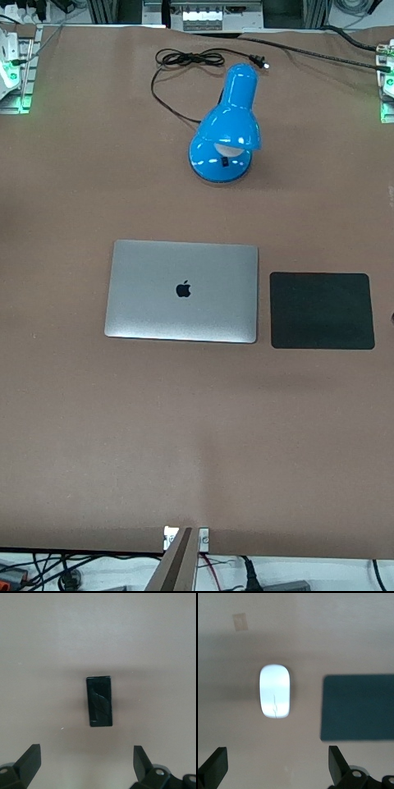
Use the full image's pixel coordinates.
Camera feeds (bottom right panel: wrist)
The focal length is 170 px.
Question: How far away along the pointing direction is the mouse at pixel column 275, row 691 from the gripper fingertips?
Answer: 18.1 cm.

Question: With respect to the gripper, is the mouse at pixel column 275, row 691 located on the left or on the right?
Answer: Left.

